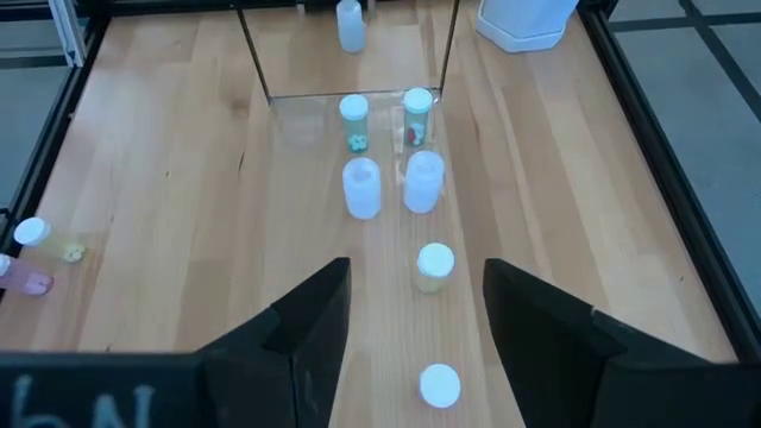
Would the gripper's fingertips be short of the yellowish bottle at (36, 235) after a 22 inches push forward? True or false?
false
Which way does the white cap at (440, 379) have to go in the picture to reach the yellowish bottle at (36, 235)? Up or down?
up
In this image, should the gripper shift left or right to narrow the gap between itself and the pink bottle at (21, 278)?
left
